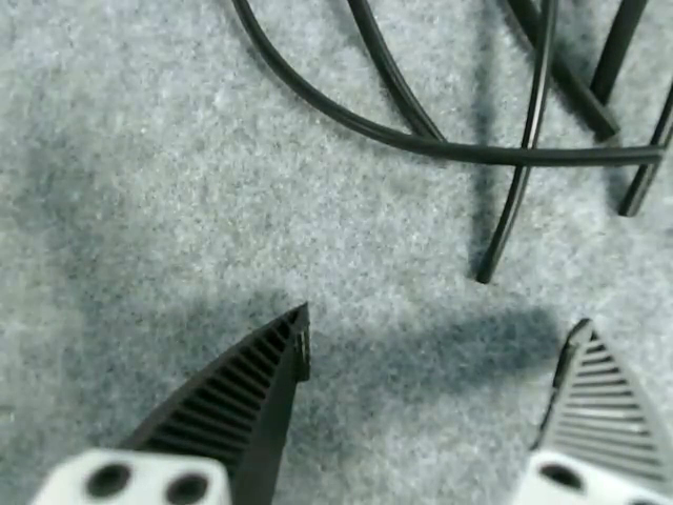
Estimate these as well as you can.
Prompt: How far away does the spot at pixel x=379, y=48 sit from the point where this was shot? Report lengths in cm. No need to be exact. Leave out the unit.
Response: 12

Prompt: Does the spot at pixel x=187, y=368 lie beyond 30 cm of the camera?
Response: No

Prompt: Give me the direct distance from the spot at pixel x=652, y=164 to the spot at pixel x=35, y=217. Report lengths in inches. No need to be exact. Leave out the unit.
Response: 7

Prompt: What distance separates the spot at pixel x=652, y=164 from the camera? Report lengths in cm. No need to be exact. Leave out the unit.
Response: 11

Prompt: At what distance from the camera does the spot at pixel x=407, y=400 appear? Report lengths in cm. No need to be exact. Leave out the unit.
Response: 13

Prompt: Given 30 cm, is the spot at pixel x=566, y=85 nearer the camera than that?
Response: Yes

